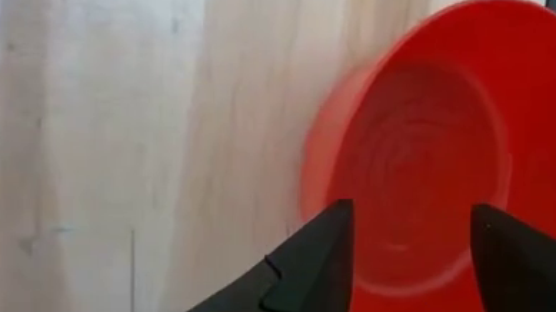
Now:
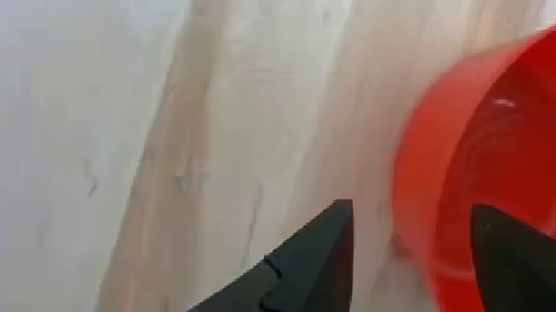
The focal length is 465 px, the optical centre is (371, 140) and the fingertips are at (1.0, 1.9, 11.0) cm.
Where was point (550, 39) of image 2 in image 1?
[439, 26]
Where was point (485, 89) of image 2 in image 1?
[381, 87]
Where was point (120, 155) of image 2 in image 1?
out of view
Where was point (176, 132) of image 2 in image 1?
[11, 188]
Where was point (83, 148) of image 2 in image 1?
out of view
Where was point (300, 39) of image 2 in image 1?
[147, 56]
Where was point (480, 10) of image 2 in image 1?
out of view
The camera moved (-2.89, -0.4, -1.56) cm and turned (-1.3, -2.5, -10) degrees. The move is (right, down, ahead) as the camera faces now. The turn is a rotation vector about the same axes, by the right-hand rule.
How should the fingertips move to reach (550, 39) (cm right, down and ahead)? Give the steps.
Same point in image 1: (439, 26)
Lens distortion: small
With the camera's turn undone = (439, 26) rotated by (1.3, 2.5, 10) degrees = (480, 29)
Disparity in x = 480 - 550 = -70 px
Pixels from centre = 480 - 371 = 109 px
Depth = (focal length × move right - pixels from centre × move ahead) / disparity = (465 × (-2.89) - 109 × (-1.56)) / (-70) = (-1343.85 - (-170.04)) / (-70) = -1173.81 / (-70) = 16.8 cm
Right of the camera = (x - centre x) × depth / focal length = (550 - 371) × 16.8 / 465 = 6.5 cm
Down from the camera = (y - centre y) × depth / focal length = (39 - 140) × 16.8 / 465 = -3.6 cm
From the fingertips = (right, down, depth) - fingertips = (6.5, -3.6, 16.8) - (1.0, 1.9, 11.0) = (5.5, -5.5, 5.8) cm
Between the fingers? no
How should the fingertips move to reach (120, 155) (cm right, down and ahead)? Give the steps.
Same point in image 1: out of view, so can't triangulate
Depth ≈ 12.8 cm
Right of the camera = (x - centre x) × depth / focal length = (120 - 371) × 12.8 / 465 = -6.9 cm
Down from the camera = (y - centre y) × depth / focal length = (155 - 140) × 12.8 / 465 = 0.4 cm
From the fingertips = (right, down, depth) - fingertips = (-6.9, 0.4, 12.8) - (1.0, 1.9, 11.0) = (-7.9, -1.5, 1.8) cm
Between the fingers? no
